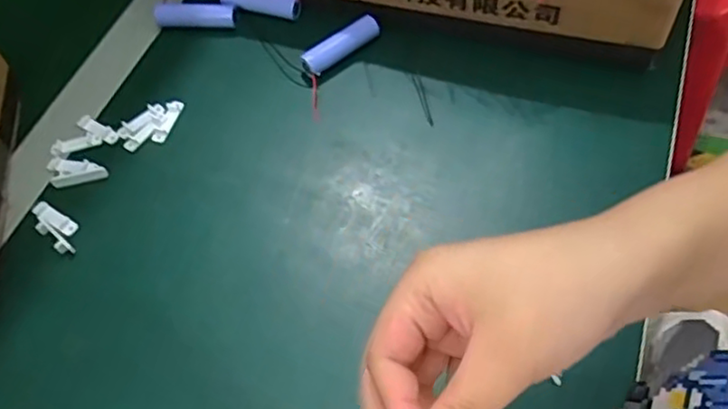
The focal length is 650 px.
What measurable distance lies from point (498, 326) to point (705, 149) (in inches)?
47.96

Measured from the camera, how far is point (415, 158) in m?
0.447

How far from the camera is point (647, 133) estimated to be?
17.46 inches

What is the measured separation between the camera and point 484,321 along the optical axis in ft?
0.772

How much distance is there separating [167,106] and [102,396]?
211mm

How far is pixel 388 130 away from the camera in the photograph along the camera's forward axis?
0.460 metres

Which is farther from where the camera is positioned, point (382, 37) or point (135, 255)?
point (382, 37)

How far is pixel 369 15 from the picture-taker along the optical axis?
19.47 inches

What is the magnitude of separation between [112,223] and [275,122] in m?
0.131

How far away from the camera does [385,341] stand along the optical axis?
24.7 centimetres

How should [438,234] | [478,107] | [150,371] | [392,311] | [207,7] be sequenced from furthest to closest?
[207,7]
[478,107]
[438,234]
[150,371]
[392,311]

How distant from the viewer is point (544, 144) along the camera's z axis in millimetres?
448

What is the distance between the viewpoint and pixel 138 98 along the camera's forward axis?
48.5 centimetres

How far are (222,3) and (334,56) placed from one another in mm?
114

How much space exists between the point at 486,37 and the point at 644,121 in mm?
128

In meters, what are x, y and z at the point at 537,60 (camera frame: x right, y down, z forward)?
(0.128, -0.107, 0.481)

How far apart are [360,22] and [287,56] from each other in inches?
2.45

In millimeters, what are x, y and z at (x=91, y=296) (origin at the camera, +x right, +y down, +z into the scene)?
(-168, 57, 403)

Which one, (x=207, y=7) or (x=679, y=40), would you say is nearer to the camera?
(x=679, y=40)

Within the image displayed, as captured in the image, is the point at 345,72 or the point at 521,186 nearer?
the point at 521,186

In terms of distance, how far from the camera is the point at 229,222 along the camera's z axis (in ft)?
1.405

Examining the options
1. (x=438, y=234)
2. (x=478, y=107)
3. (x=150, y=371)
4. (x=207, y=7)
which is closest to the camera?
(x=150, y=371)

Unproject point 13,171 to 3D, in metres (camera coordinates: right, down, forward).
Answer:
(-0.248, -0.024, 0.462)
